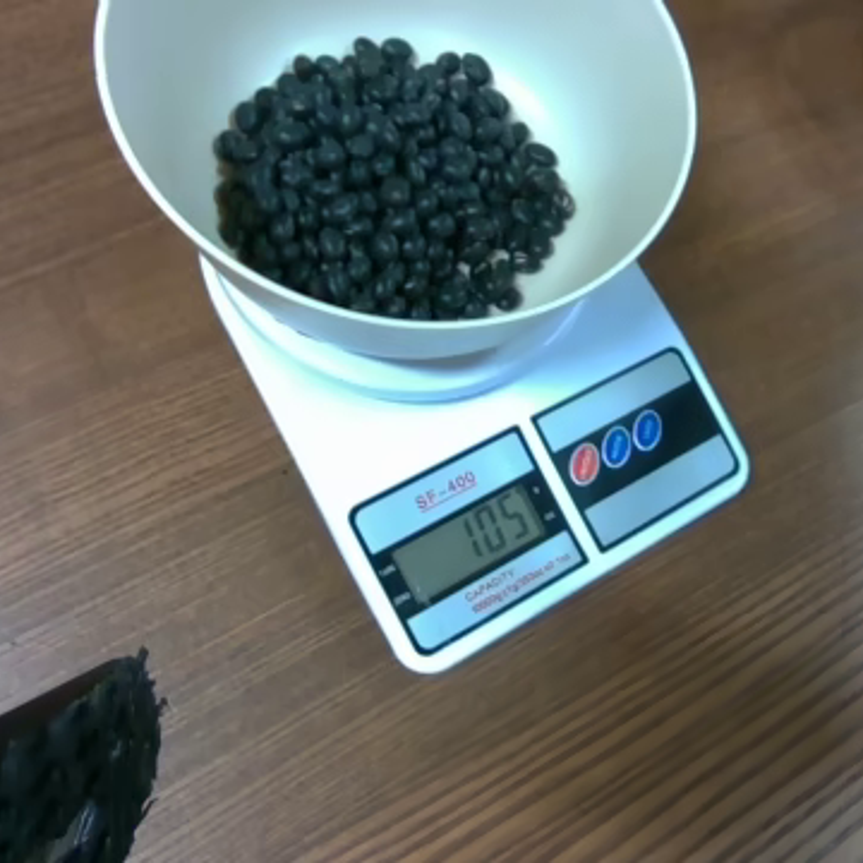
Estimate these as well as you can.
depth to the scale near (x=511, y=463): 10.9 inches
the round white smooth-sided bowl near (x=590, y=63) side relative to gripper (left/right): right
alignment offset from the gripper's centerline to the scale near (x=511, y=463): left 0.4 inches; down 2.3 inches
